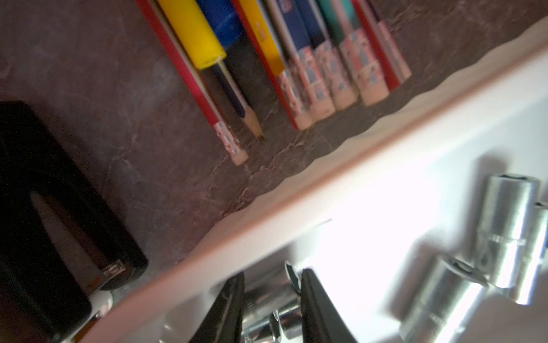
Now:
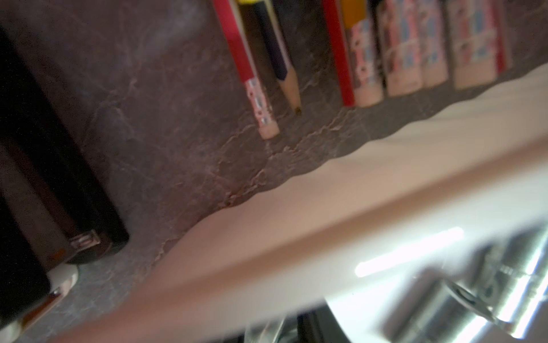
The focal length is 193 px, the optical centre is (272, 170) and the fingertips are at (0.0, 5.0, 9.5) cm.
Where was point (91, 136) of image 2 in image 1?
[109, 185]
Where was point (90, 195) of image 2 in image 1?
[114, 232]
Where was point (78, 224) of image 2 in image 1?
[107, 257]
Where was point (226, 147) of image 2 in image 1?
[213, 174]
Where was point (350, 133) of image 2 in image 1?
[313, 145]
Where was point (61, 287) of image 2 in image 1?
[100, 311]
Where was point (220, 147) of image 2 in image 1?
[208, 175]
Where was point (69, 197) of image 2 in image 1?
[98, 236]
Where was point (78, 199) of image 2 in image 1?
[105, 236]
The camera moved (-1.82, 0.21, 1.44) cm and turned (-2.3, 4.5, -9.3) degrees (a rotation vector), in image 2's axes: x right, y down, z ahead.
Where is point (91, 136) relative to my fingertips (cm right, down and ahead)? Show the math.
Match in image 1: (109, 185)
Lens distortion: small, but non-square pixels can throw off triangulation
Estimated depth ≈ 8.3 cm
Right of the camera = (x - centre x) × depth / focal length = (91 - 272) × 8.3 / 193 = -7.8 cm
Down from the camera = (y - centre y) × depth / focal length = (136 - 170) × 8.3 / 193 = -1.5 cm
Offset = (right, down, depth) - fingertips = (-7.8, -1.5, 8.3) - (0.0, 5.0, 9.5) = (-7.8, -6.5, -1.2) cm
Would the fingertips close on that exact spot? no
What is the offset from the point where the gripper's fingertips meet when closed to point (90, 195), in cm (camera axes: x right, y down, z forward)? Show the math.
Match in image 1: (114, 232)
Lens distortion: small
With the camera's turn undone = (114, 232) rotated by (2.3, -4.5, 9.3) degrees = (81, 199)
Disparity in x = 81 - 90 = -9 px, too small to triangulate
Estimated depth ≈ 8.2 cm
Right of the camera = (x - centre x) × depth / focal length = (90 - 272) × 8.2 / 193 = -7.7 cm
Down from the camera = (y - centre y) × depth / focal length = (195 - 170) × 8.2 / 193 = 1.1 cm
Offset = (right, down, depth) - fingertips = (-7.7, 1.1, 8.2) - (0.0, 5.0, 9.5) = (-7.7, -3.9, -1.3) cm
Would the fingertips close on that exact spot? no
